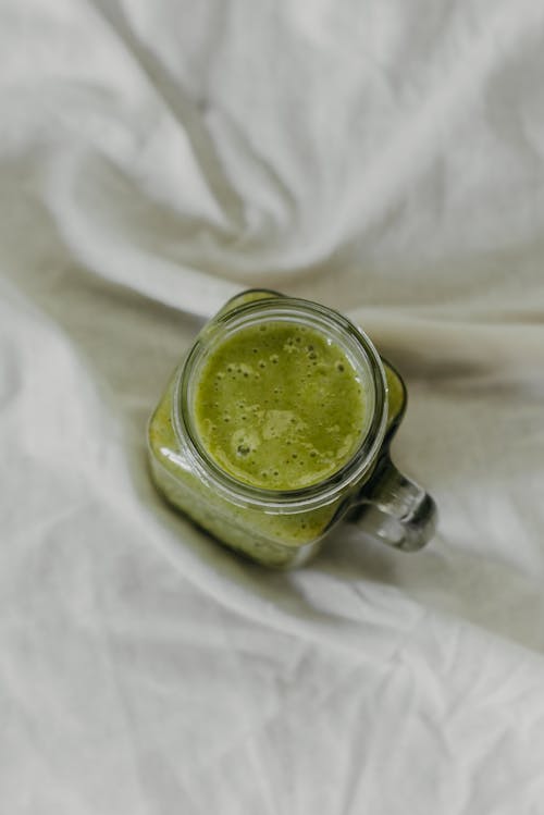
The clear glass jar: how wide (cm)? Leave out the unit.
10.4
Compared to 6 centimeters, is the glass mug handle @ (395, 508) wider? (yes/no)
No
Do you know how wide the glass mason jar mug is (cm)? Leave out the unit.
10.5
